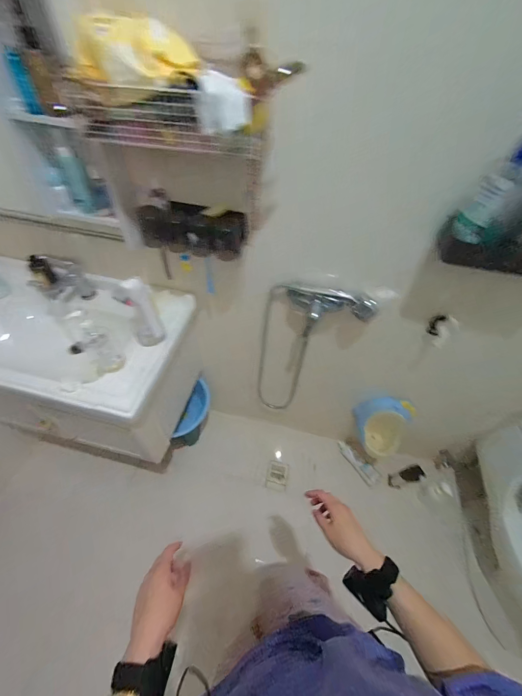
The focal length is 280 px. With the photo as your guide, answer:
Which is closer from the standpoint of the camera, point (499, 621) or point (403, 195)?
point (403, 195)

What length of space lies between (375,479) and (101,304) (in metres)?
1.43

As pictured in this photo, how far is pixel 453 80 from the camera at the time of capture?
55.4 centimetres

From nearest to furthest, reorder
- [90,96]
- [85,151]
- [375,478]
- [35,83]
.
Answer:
[90,96]
[35,83]
[85,151]
[375,478]

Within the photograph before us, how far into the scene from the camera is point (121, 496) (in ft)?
4.27

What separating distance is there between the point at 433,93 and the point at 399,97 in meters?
0.08

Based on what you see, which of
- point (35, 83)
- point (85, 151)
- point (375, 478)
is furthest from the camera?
point (375, 478)

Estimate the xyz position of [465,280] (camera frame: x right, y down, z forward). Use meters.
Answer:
(0.498, -0.166, 0.682)

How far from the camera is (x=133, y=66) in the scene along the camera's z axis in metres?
0.44

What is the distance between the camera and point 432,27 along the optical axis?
564mm

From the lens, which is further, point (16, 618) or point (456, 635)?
point (16, 618)

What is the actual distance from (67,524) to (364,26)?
1.92m

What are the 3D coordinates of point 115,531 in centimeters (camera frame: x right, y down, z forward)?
(-65.1, 82.3, 125.3)

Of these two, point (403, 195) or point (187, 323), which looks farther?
point (187, 323)

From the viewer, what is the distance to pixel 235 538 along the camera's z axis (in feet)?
4.07

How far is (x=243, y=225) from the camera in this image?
68.8cm

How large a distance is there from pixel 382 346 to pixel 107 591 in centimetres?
147.7

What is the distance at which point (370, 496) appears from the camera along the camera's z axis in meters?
1.36

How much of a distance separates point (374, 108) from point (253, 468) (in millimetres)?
1411

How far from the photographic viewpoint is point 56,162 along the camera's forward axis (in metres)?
0.68

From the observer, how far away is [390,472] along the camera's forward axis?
1.33 meters

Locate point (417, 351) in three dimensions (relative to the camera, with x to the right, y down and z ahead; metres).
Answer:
(0.541, 0.013, 0.966)

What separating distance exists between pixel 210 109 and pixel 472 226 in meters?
0.55
